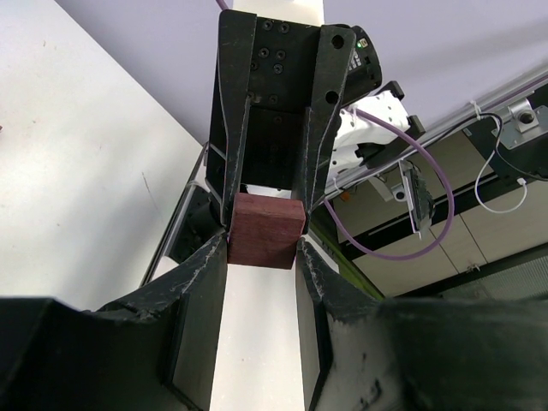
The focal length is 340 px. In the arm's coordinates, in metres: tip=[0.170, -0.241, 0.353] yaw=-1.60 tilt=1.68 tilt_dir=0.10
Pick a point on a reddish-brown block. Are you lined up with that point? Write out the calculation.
Reddish-brown block: at (267, 226)
Going straight down, the gripper lands at: (260, 246)
Offset right in the picture ≈ -0.007 m, after correcting for the viewing angle (in raw pixels, the point is right of the landing spot)
Offset up in the picture ≈ 0.000 m
Picture right, in the arm's axes = (cos(yaw), sin(yaw)) = (cos(-1.60), sin(-1.60)) = (-0.029, -1.000)
Picture up, in the arm's axes = (-sin(yaw), cos(yaw)) = (1.000, -0.029)
Move = offset right · picture right + offset up · picture up = -0.007 · (-0.029, -1.000) + 0.000 · (1.000, -0.029) = (0.000, 0.007) m
Target = tip + move = (0.170, -0.241) + (0.000, 0.007) = (0.170, -0.234) m
Length of the move = √(0.000² + 0.007²) = 0.007 m
Lined up (within 0.02 m)? 0.007 < 0.02, so yes
